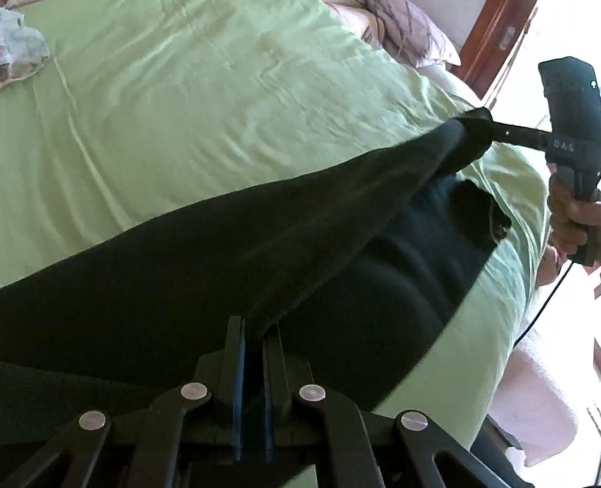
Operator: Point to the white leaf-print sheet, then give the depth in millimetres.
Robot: no white leaf-print sheet visible
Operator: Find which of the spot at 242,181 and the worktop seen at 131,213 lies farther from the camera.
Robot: not in this picture
Operator: How far off is the green sheet seen at 180,97 from whoever took this picture? (Unit: millimetres)
Robot: 283
